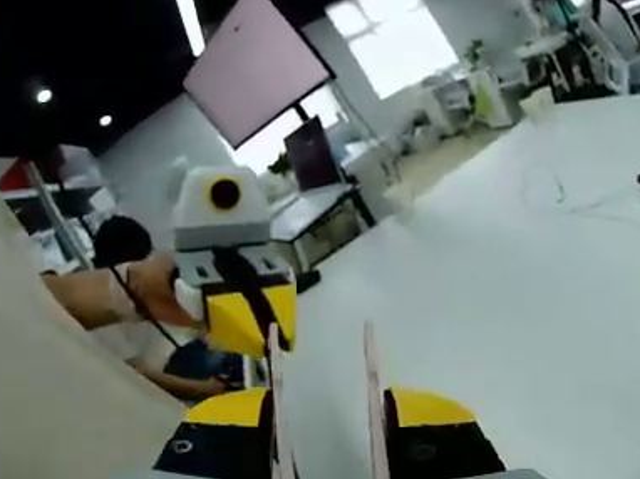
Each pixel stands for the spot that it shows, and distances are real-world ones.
pixel (384, 2) distance from pixel (451, 59): 1.39 m
measured depth of pixel (451, 59): 4.79 m
pixel (220, 118) depth (from camera): 1.23 m
